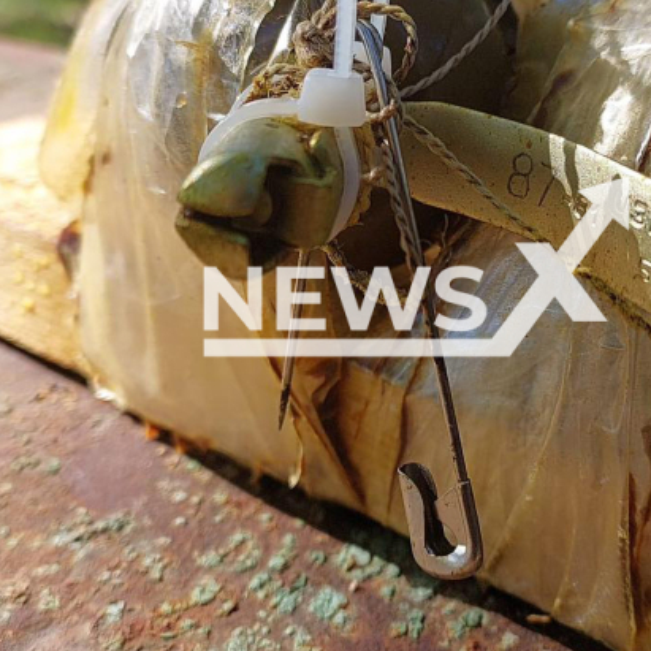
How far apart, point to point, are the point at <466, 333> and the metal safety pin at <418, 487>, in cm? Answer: 2.3 cm
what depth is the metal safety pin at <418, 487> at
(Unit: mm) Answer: 137 mm
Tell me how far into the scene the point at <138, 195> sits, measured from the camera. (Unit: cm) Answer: 16.9 cm
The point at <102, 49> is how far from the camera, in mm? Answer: 176 mm
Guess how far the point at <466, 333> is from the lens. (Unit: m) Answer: 0.154 m
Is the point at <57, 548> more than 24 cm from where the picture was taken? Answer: no
